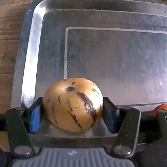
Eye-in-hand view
<question>Width across the pale yellow melon at (73, 103), please. (Unit: inches)</question>
<answer>roughly 1.9 inches</answer>
<question>Which one's further back, the wooden bench at (7, 29) or the pale yellow melon at (73, 103)?</question>
<answer>the wooden bench</answer>
<question>how far the wooden bench at (7, 29) from the big steel tray at (128, 50)
(Unit: inches)</question>
<answer>roughly 6.5 inches</answer>
